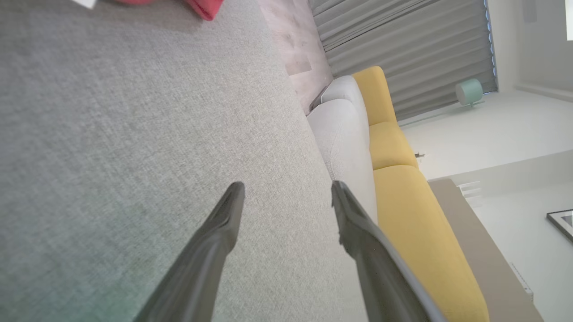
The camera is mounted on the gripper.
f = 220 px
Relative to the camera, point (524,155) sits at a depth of 5.1 ft.
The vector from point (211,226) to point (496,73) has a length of 13.4 ft.
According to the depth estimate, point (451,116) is 9.2 ft from the camera.
